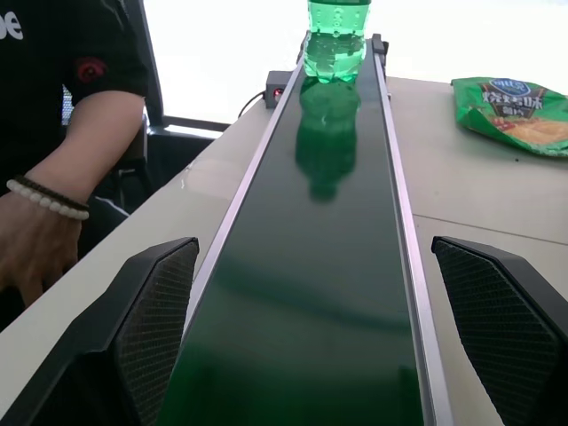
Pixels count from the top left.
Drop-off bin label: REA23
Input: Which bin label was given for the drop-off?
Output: REA23
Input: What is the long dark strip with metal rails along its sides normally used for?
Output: It looks like a conveyor belt, which is normally used to carry items from one place to another.
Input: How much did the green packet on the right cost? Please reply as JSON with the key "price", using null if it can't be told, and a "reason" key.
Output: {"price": null, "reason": "The photo doesn't show what the packet cost."}
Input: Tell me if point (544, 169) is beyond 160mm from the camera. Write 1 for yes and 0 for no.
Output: 1
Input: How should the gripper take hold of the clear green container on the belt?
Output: Grip it gently around its sides and keep it upright, so the thin plastic isn't crushed or tipped over.
